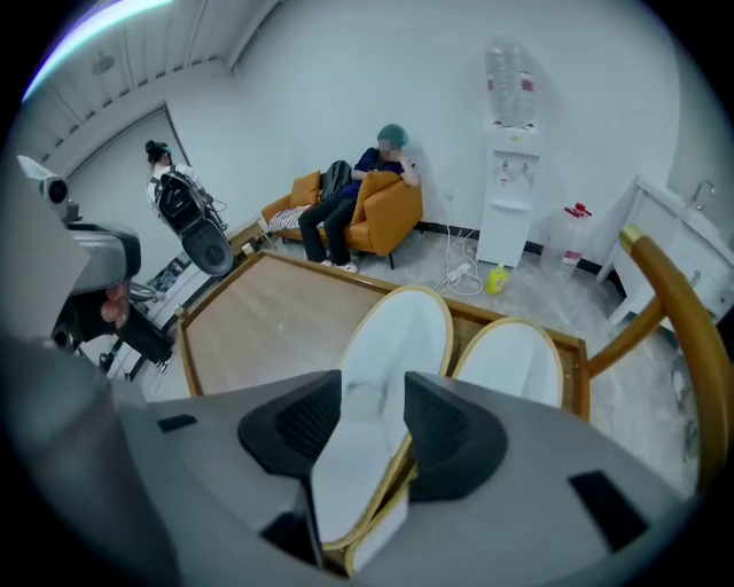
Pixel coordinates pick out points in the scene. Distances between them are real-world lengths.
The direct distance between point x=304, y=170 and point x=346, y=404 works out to 94.2 in.
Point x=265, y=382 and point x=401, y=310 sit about 7.7 in from each other.
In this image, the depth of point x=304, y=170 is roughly 69.5 in.
